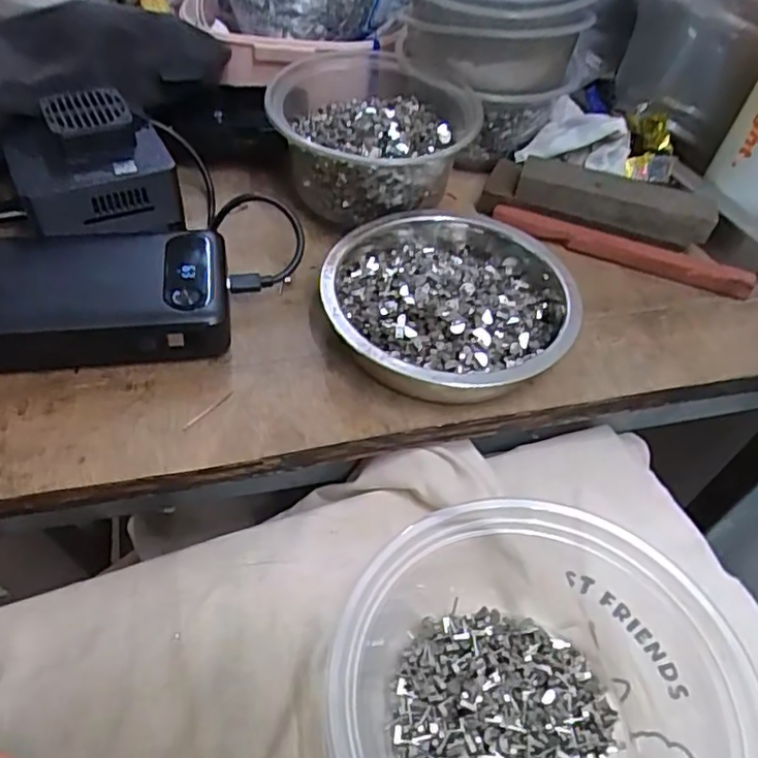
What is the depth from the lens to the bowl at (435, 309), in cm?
32.0
